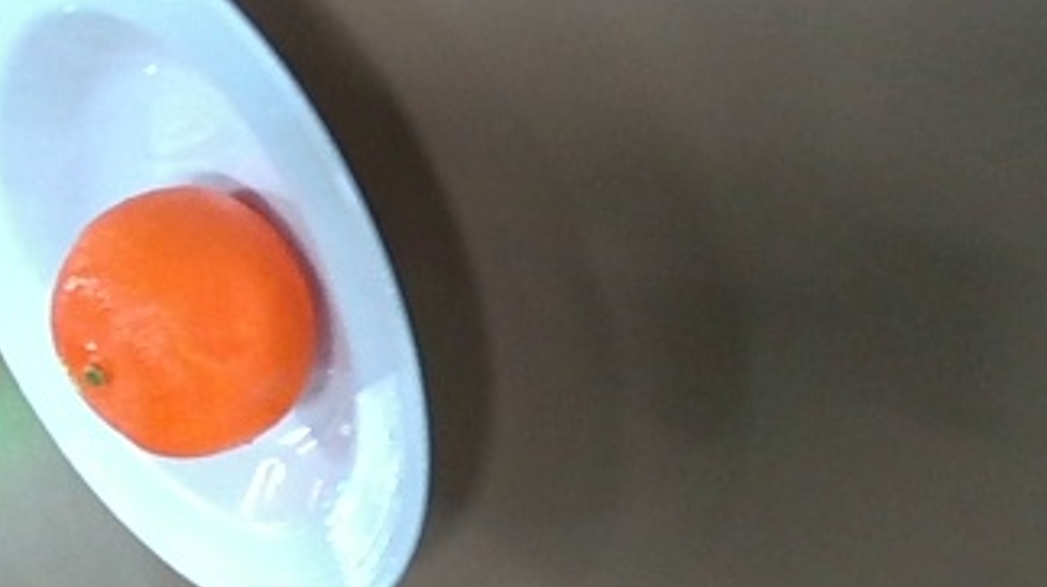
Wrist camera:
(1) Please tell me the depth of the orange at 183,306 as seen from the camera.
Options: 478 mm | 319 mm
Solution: 319 mm
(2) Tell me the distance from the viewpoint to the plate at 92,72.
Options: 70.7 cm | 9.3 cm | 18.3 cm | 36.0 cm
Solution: 36.0 cm
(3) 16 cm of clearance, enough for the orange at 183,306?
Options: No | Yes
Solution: Yes
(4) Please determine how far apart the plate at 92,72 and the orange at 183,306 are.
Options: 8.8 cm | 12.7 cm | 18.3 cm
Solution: 8.8 cm
